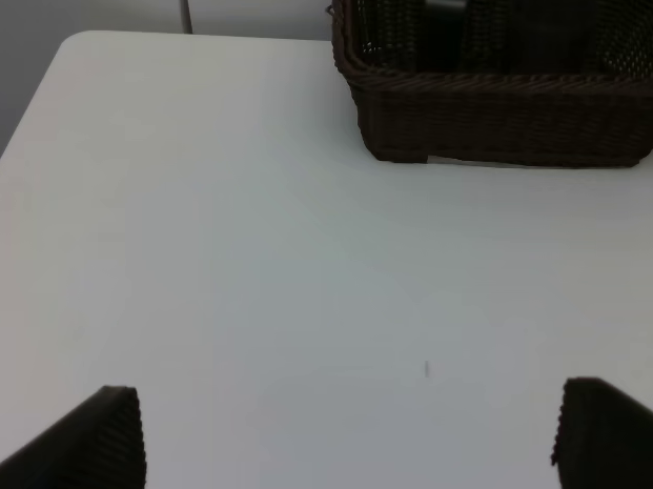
Input: From this vantage point, how far off is the point at (372,413)?
Output: 15.6 inches
Input: From this vantage point, how far off is the point at (369,402)?
Output: 15.8 inches
Input: From this vantage point, how far off is the point at (476,324)?
Output: 17.3 inches
Input: From this vantage point, how far off is the point at (415,409)?
Output: 15.7 inches
